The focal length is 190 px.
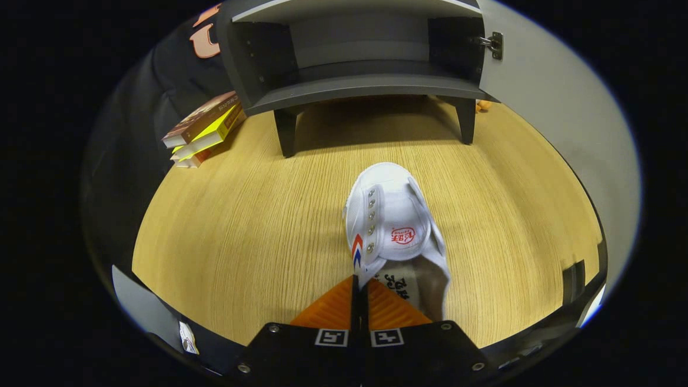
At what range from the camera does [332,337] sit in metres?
0.06

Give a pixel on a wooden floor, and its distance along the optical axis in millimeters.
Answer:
(244, 228), 255 millimeters

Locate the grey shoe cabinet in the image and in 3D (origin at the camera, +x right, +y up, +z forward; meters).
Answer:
(362, 87), at (0.021, 0.169, 0.228)

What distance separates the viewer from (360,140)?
330 millimetres

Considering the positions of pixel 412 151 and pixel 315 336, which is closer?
pixel 315 336

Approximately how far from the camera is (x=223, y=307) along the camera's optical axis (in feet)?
0.59

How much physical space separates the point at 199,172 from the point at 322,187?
1.168 feet

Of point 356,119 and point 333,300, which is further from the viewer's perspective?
point 356,119

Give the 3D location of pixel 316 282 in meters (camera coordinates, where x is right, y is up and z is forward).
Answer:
(-0.033, -0.114, 0.194)

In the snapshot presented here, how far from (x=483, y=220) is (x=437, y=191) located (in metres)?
0.08

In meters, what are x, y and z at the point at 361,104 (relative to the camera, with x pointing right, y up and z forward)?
(0.038, 0.245, 0.417)

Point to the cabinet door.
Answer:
(556,110)

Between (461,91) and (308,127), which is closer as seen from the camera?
(461,91)

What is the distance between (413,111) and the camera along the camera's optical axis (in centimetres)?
37.7

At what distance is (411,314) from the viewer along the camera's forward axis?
3.25 inches

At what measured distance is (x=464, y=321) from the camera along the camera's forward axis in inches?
5.17

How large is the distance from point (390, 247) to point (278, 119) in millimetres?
279

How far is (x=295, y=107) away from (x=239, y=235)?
0.25 m

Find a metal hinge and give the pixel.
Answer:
(492, 43)

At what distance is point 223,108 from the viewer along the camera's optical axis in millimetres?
391

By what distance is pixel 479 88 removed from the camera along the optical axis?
20.2cm
